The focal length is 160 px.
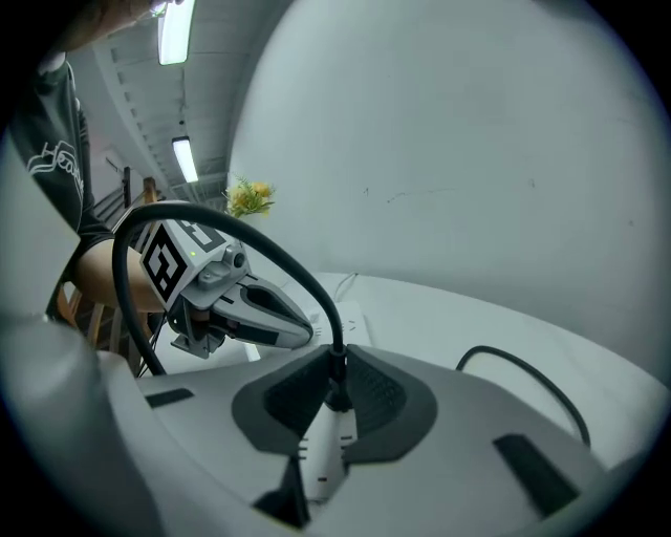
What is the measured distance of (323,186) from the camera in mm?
481

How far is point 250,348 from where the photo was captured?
22.7 centimetres

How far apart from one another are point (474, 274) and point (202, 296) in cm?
38.7

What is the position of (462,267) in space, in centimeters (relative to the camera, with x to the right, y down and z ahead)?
(23.3, -0.1, 24.6)

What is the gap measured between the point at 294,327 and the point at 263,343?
0.037 meters

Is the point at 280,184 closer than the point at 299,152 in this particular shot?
No

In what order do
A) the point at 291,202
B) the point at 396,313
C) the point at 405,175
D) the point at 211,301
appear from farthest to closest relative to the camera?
1. the point at 291,202
2. the point at 405,175
3. the point at 396,313
4. the point at 211,301

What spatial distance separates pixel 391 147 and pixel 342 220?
0.240 meters

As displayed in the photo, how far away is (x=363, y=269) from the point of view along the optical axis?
0.456 metres

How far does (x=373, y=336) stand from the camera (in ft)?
0.671

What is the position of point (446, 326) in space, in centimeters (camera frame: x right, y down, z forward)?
(14.8, 7.9, 18.2)

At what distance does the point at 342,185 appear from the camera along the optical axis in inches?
16.45

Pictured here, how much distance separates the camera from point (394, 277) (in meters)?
0.376

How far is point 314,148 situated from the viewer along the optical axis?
45.3 cm

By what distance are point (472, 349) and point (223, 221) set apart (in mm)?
241

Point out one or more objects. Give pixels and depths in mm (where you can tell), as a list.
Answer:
- black plug (337,394): 108 mm
- cord (262,243)

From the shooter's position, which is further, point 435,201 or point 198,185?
point 198,185

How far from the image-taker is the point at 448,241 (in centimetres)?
25.6
